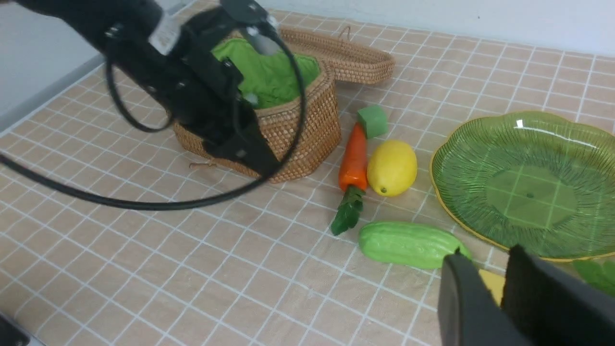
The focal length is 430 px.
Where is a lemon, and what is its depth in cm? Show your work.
Pixel: (391, 166)
Opposite edges: (392, 140), (392, 196)
Size in the image = 196 − 140 = 56 px
Actual size ≈ 7.6 cm
Distance = focal length × actual size / size in the image = 430 × 7.6 / 56 = 58.4 cm
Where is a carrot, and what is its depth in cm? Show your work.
Pixel: (353, 169)
Opposite edges: (339, 178), (367, 182)
Size in the image = √((367 − 339)² + (182 − 178)²) = 28 px
Actual size ≈ 3.8 cm
Distance = focal length × actual size / size in the image = 430 × 3.8 / 28 = 58.4 cm
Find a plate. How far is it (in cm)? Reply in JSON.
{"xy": [522, 166], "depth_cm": 60.6}
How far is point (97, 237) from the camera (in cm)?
61.8
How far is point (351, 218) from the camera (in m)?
0.558
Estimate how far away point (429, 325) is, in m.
0.465
